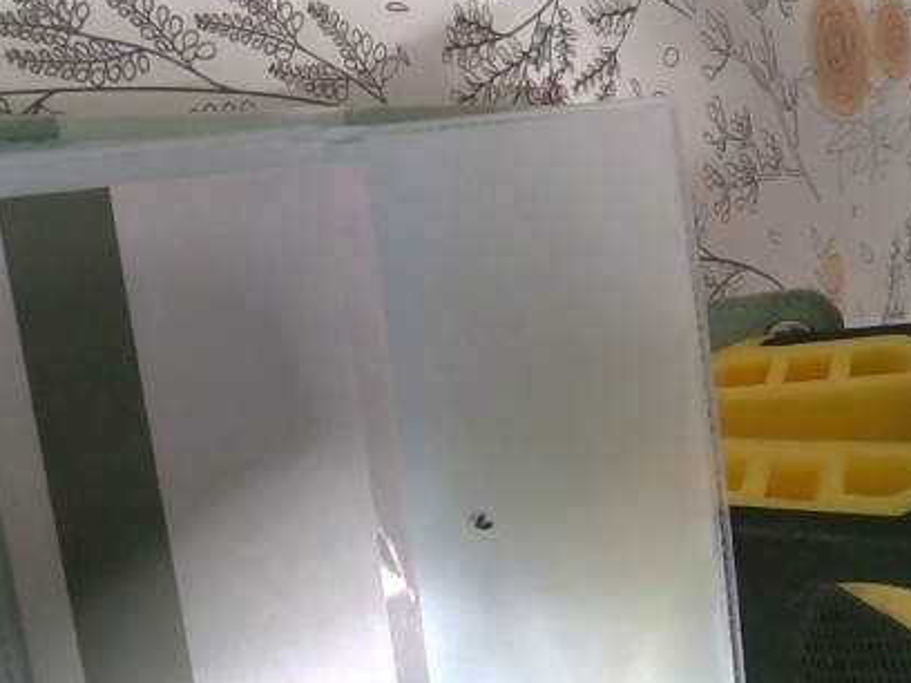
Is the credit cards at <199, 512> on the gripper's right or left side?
Left.
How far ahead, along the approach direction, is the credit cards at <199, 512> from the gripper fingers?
~16 millimeters.
